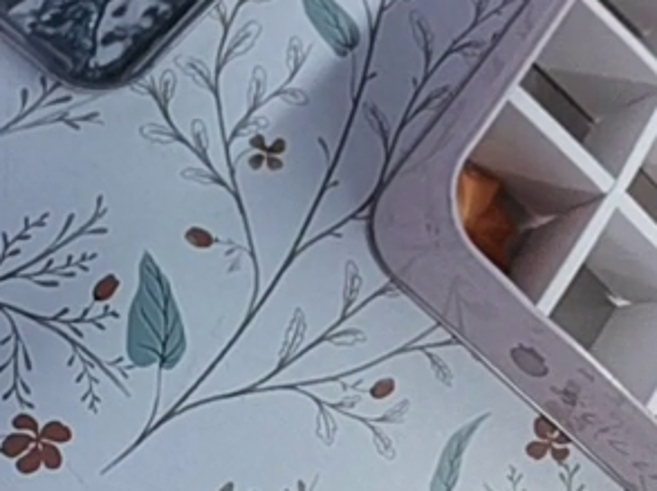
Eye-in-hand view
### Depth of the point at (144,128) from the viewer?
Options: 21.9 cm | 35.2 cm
21.9 cm

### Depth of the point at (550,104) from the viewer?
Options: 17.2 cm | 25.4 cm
25.4 cm

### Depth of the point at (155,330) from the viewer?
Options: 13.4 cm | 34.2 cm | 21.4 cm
21.4 cm

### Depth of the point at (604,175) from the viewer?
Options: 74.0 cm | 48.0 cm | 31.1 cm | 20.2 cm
20.2 cm

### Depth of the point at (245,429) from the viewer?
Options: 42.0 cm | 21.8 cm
21.8 cm

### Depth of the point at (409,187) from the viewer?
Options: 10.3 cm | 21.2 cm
21.2 cm

